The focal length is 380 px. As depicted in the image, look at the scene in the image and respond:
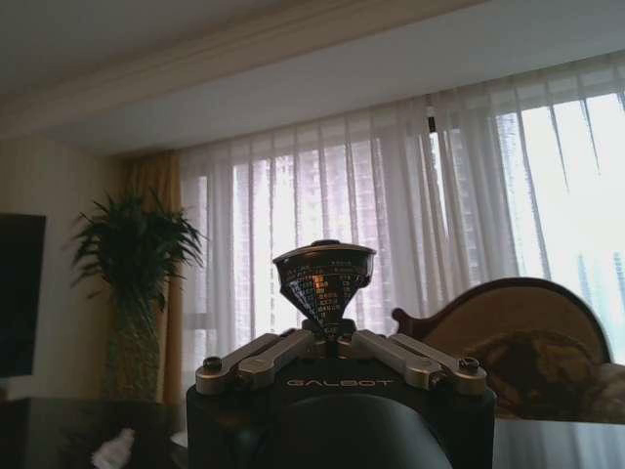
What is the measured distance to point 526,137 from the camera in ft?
7.667

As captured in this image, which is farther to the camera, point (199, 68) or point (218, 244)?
point (218, 244)

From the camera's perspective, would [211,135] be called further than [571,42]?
Yes

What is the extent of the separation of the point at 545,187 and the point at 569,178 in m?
0.136

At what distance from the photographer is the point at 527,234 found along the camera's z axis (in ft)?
7.338

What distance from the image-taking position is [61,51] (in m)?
2.176

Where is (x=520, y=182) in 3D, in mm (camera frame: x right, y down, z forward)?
(1292, -335, 2307)

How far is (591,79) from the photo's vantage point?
7.439ft

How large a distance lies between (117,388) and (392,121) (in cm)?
238.1

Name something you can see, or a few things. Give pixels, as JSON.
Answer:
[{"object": "table", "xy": [49, 425]}, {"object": "can", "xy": [324, 277]}, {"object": "tissue", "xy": [112, 448]}]

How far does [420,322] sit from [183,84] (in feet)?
5.984

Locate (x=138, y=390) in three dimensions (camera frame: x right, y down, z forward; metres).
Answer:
(-0.949, 0.859, 2.130)

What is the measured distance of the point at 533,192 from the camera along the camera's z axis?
89.32 inches

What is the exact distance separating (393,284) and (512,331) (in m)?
1.042

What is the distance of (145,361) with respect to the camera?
217.7cm

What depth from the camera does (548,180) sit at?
2.253m

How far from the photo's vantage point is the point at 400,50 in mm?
1952
